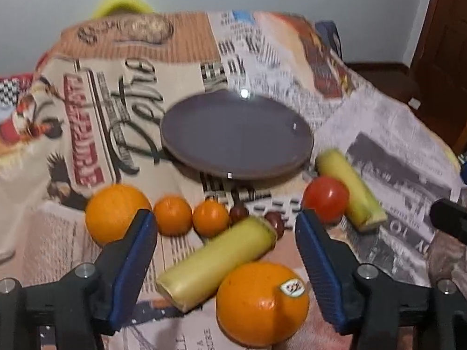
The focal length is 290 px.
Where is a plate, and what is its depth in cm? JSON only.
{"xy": [240, 134], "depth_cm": 37.4}
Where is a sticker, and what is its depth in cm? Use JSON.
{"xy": [292, 288], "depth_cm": 16.9}
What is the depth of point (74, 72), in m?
0.45
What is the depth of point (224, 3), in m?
1.35
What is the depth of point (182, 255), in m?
0.24
